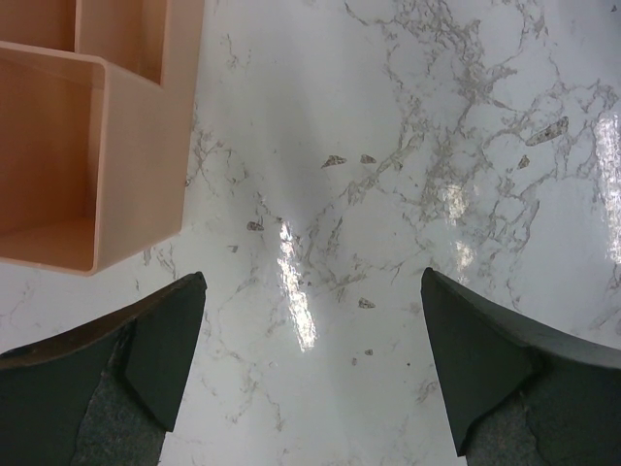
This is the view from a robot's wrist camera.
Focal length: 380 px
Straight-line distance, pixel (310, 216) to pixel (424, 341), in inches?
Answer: 4.3
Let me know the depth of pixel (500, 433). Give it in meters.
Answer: 0.086
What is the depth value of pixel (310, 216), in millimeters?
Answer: 234
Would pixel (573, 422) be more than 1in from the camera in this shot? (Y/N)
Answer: Y
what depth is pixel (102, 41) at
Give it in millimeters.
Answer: 175
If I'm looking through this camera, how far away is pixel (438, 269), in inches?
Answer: 9.3
